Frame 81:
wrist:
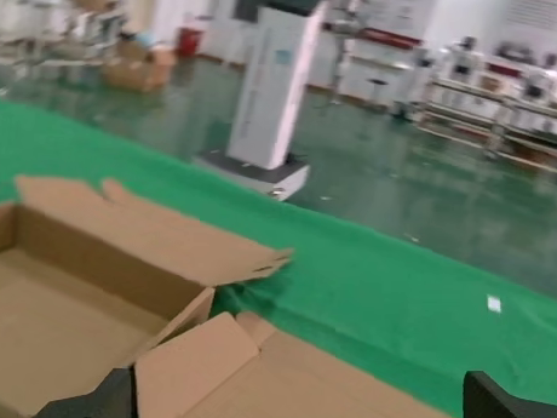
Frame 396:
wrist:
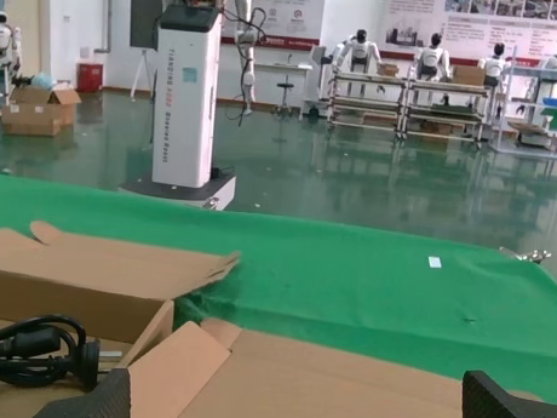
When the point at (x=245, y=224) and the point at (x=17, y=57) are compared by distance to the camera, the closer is the point at (x=245, y=224).
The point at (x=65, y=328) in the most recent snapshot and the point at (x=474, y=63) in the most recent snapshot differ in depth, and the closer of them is the point at (x=65, y=328) in the most recent snapshot.
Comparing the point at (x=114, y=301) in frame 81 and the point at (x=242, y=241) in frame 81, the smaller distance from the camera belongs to the point at (x=114, y=301) in frame 81.
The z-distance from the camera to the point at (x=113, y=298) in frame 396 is 45.6 cm.
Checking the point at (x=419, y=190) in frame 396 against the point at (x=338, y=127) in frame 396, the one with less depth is the point at (x=419, y=190) in frame 396.
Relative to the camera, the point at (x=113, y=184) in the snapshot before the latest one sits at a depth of 70.1 cm.
